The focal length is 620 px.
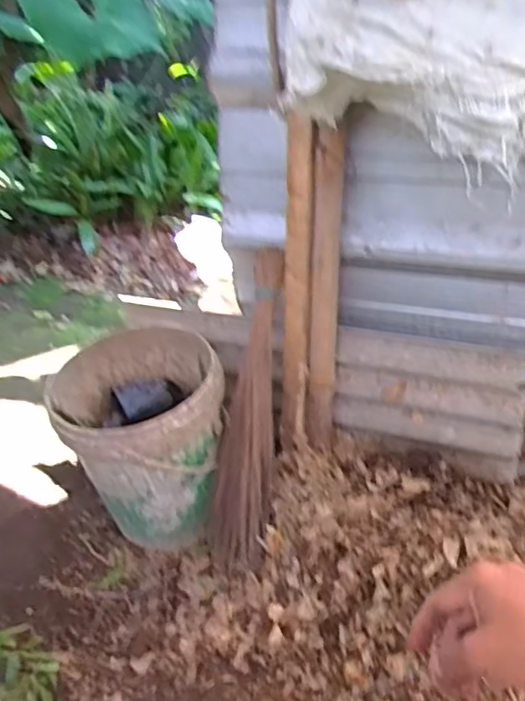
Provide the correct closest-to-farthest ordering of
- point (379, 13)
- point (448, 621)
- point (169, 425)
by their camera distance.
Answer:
1. point (448, 621)
2. point (379, 13)
3. point (169, 425)

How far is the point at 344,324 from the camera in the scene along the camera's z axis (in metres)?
1.128

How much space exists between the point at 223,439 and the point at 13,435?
0.825m

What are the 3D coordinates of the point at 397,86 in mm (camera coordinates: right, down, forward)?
(166, -319, 773)

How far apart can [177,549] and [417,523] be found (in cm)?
48.4

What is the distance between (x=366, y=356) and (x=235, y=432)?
0.916ft

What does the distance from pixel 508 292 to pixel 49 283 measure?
1.882m

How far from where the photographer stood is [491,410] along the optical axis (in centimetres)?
107.5

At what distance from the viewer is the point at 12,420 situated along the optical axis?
169.3 centimetres

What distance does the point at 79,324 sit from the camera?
218.5cm

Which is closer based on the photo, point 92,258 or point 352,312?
point 352,312

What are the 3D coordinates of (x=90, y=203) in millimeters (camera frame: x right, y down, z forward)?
(-692, -587, 2621)

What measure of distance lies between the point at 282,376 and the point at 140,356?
0.287 metres

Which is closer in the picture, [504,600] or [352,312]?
[504,600]

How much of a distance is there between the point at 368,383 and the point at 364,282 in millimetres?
202

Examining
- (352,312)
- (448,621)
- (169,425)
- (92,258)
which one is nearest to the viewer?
(448,621)

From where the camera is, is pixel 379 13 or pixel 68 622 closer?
pixel 379 13

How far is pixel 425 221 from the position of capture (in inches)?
41.15

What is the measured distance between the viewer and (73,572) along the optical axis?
1149 mm

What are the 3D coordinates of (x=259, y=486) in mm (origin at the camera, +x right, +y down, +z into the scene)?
(-4, 237, 1058)

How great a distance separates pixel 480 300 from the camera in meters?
1.042

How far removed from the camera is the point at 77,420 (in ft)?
3.694

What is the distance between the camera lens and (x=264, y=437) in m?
1.067
